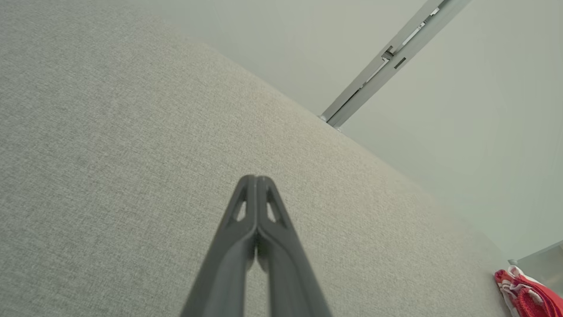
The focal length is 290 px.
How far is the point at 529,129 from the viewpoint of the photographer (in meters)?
0.901

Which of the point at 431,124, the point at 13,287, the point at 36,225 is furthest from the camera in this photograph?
the point at 431,124

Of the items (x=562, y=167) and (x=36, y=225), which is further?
(x=562, y=167)

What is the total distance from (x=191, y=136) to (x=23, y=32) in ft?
0.618

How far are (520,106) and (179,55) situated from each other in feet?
3.077

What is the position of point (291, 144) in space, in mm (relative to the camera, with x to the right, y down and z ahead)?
(13, -19, 385)

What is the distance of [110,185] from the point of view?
0.198m

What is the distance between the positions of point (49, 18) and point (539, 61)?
1043mm

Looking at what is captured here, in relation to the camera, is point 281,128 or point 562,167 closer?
point 281,128

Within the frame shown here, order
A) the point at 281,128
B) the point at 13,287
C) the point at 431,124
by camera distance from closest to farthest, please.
the point at 13,287 < the point at 281,128 < the point at 431,124

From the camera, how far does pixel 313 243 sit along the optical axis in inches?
11.35

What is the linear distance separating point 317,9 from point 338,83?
20.9 cm

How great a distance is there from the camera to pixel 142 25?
1.220ft

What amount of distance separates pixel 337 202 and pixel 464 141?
76.4 cm

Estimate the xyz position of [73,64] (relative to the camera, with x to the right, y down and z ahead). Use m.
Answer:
(-0.197, -0.090, 0.250)

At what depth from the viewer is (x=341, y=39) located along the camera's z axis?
0.774 m

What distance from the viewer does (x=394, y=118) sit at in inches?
35.76

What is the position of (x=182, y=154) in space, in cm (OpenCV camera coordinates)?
(-9.2, -0.5, 25.7)

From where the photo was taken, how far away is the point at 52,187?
0.173m

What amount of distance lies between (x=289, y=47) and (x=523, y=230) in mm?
1110

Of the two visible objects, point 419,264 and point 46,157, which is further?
point 419,264

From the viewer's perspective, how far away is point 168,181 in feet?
0.754

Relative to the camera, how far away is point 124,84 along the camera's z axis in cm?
27.0
